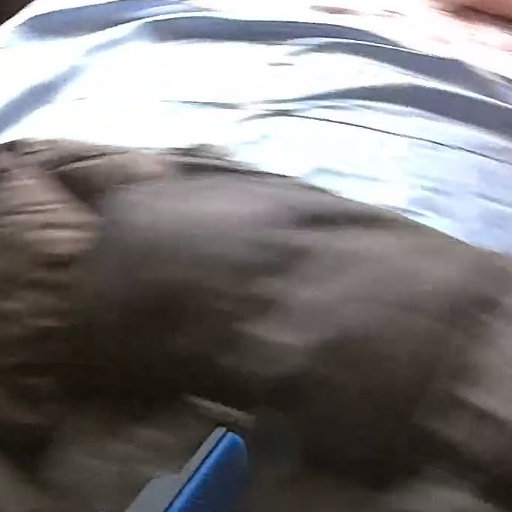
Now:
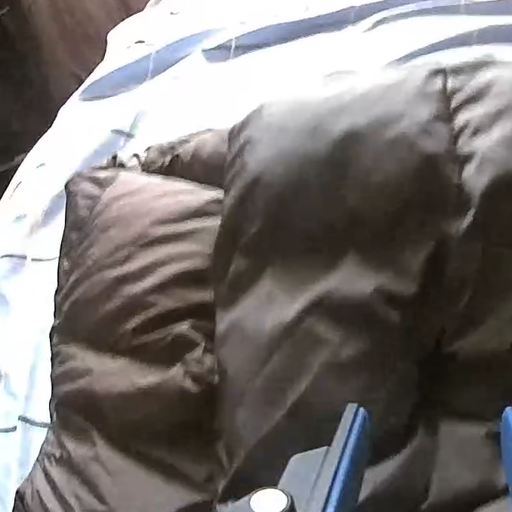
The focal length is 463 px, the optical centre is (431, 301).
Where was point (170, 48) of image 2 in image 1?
[114, 6]
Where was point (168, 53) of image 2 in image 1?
[111, 11]
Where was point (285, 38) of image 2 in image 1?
[220, 36]
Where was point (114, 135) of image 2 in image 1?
[34, 91]
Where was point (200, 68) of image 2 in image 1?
[135, 41]
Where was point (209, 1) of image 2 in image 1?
out of view
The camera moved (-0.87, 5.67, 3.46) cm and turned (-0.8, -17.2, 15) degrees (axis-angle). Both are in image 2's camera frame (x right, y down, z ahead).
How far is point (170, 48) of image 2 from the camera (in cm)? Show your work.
In image 1: (114, 6)
Lens distortion: too large to triangulate
Depth ≈ 50.3 cm
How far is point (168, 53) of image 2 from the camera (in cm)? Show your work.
In image 1: (111, 11)
Lens distortion: too large to triangulate
Depth ≈ 49.8 cm
